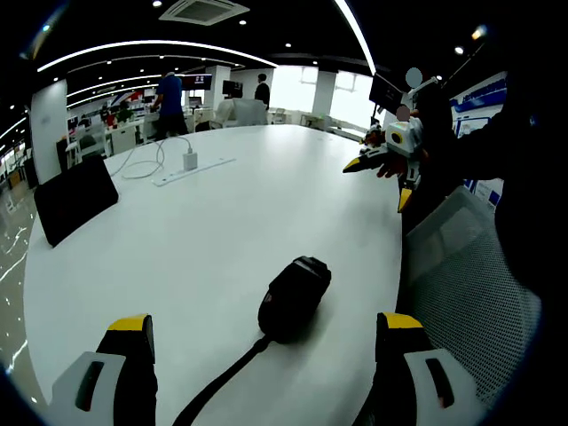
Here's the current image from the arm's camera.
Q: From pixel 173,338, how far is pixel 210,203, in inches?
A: 11.3
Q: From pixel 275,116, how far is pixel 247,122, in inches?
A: 172.9
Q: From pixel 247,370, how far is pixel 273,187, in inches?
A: 16.4
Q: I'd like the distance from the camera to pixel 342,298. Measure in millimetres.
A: 240
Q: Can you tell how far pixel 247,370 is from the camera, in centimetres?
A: 15.2
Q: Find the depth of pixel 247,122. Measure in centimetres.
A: 158.3
